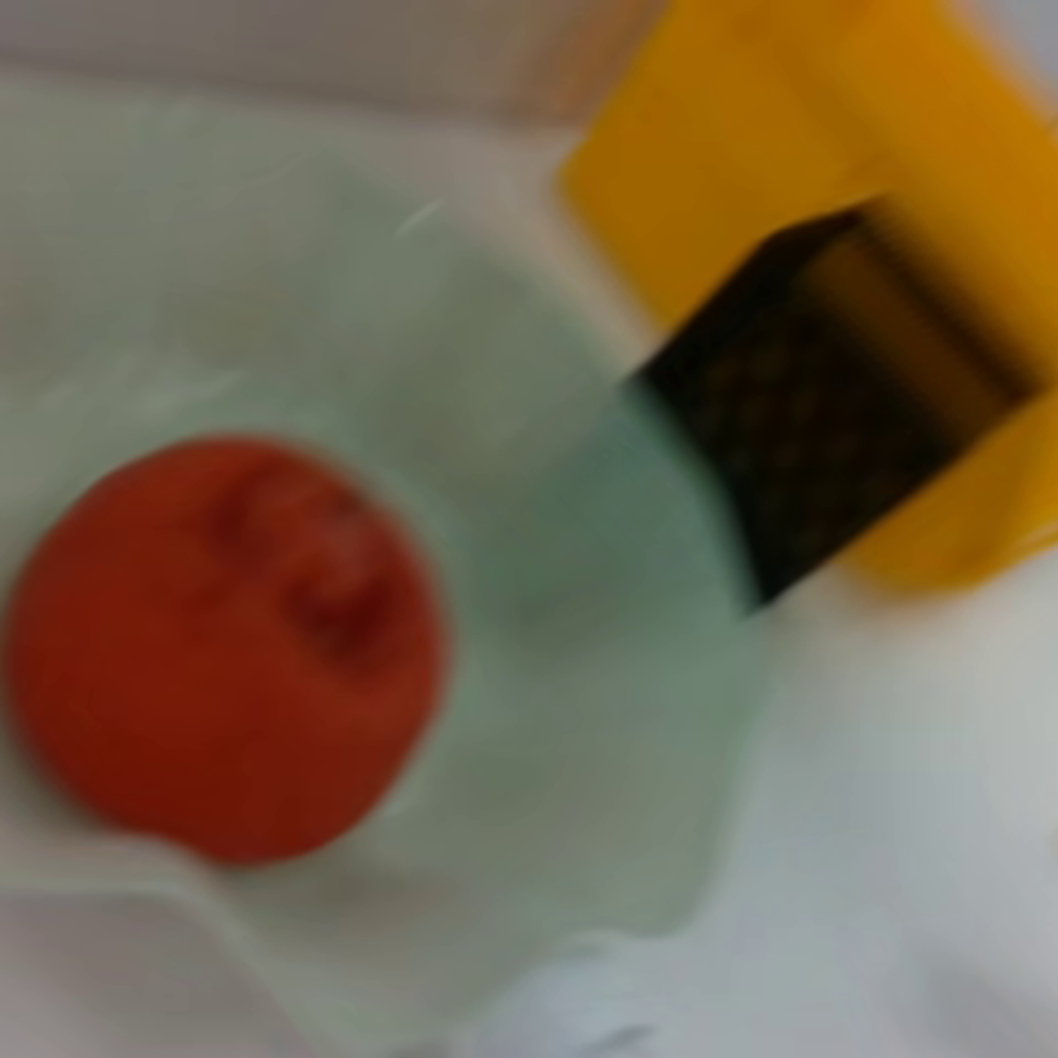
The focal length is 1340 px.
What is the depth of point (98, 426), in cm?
33.3
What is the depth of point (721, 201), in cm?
45.0
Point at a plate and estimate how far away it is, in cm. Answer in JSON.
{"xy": [574, 552], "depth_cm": 34.9}
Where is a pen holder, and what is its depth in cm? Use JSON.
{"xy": [827, 419], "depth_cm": 35.5}
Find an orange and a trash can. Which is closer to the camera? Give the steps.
Orange: pixel (221, 640), depth ~ 24.6 cm
Trash can: pixel (992, 199), depth ~ 51.9 cm
Depths: 24.6 < 51.9
Answer: orange
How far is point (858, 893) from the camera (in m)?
0.394
